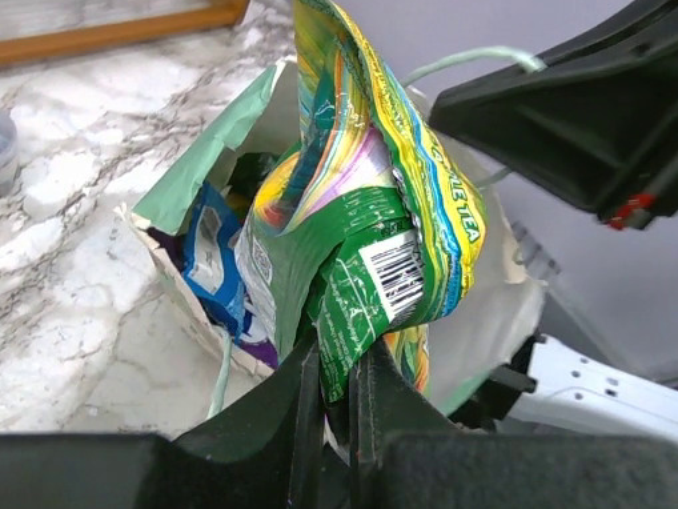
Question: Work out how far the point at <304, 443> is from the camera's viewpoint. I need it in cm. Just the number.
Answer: 9.4

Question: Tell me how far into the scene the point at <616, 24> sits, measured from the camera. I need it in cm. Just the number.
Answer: 20.2

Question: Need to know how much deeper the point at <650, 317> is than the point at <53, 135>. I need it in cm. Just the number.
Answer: 16.7

